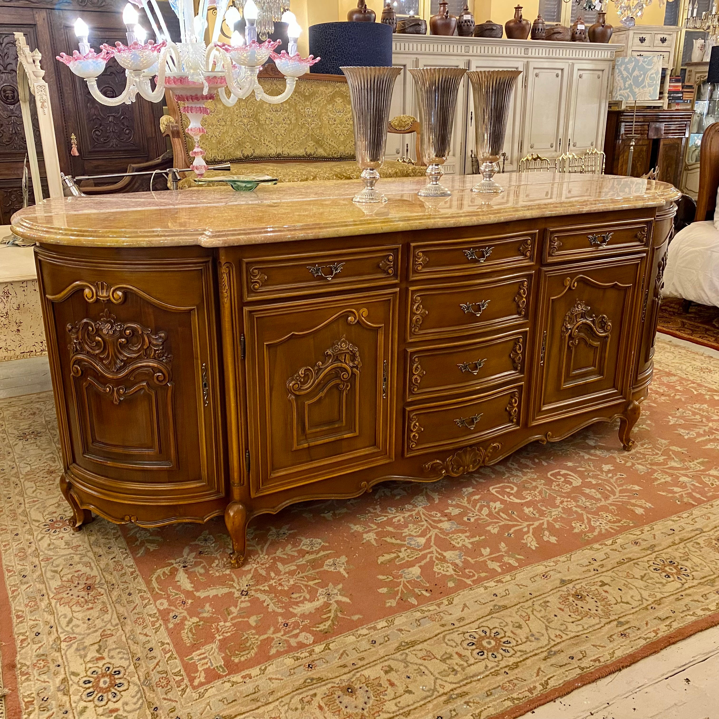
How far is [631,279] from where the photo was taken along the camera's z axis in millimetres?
2461

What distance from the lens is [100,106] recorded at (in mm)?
5348

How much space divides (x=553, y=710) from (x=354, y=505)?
0.97 meters

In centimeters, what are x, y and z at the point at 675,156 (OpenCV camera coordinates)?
(354, -228, 746)

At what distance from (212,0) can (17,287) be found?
2.86m

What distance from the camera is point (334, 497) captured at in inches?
81.9

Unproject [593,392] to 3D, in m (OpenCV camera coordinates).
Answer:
(0.89, 0.12, 2.52)

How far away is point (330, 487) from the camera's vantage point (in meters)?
2.07

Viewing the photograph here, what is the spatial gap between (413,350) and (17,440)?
178 centimetres

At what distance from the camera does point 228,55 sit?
10.3ft

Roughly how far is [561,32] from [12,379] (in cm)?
619

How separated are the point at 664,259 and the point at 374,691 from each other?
6.41ft

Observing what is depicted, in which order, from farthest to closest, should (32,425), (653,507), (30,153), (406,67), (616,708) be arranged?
(406,67), (30,153), (32,425), (653,507), (616,708)

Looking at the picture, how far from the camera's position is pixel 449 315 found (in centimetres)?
209

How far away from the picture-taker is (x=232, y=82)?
3.21 meters

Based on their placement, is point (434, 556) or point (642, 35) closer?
point (434, 556)

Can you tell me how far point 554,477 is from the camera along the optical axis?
2488 millimetres

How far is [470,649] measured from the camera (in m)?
1.65

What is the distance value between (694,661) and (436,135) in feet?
5.67

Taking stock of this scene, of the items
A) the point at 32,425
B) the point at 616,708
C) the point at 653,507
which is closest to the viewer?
the point at 616,708

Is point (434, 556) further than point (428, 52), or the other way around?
point (428, 52)

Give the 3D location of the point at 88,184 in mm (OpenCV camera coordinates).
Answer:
(-2201, -1418, 5398)

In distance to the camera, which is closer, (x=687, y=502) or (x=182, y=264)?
(x=182, y=264)
